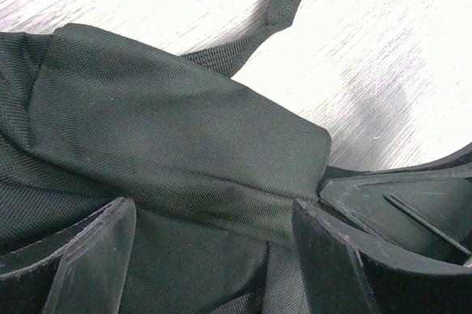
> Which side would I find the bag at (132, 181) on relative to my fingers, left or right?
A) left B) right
A)
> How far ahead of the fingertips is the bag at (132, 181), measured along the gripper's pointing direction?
0.7 cm
